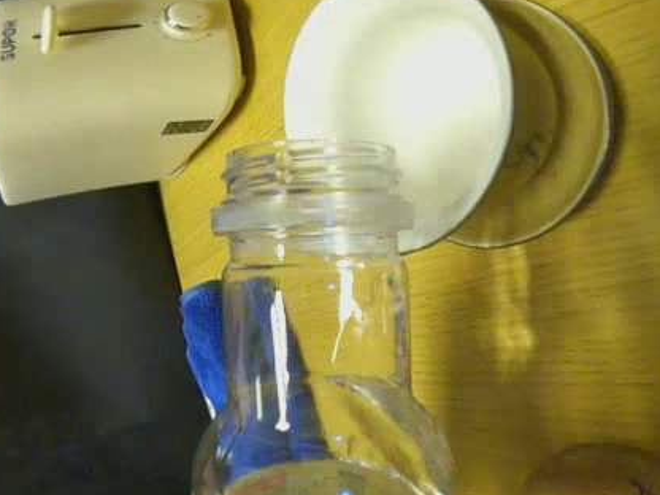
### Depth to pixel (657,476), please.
Looking through the camera, pixel (657,476) is about 11.6 centimeters away.

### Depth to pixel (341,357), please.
Looking through the camera, pixel (341,357) is about 9.0 centimeters away.

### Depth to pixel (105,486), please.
Looking through the camera, pixel (105,486) is about 38.4 centimeters away.

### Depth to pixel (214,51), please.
Looking through the camera, pixel (214,51) is about 27.9 centimeters away.

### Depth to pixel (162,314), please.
Looking through the camera, pixel (162,314) is about 47.1 centimeters away.

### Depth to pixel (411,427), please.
Looking through the camera, pixel (411,427) is about 9.2 centimeters away.

